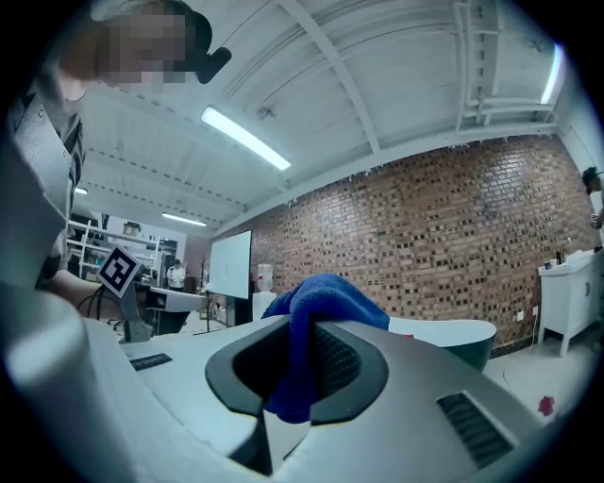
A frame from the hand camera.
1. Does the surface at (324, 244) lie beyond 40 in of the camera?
yes
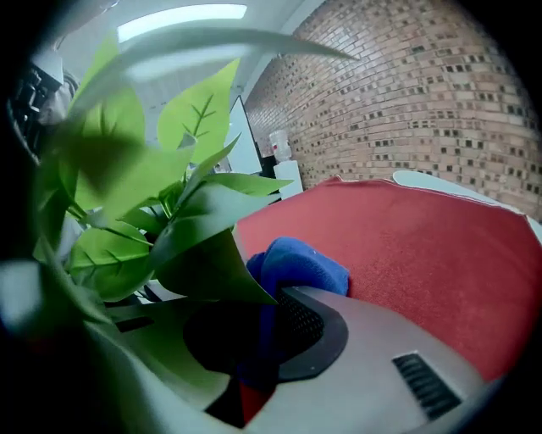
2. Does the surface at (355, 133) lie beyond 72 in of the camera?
no
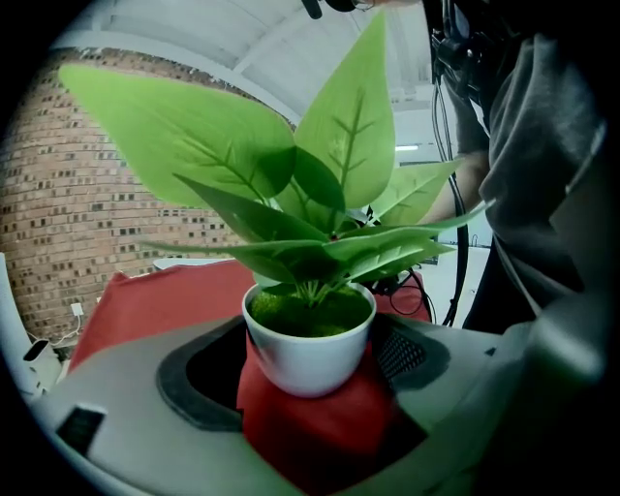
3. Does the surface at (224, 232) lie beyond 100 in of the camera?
no
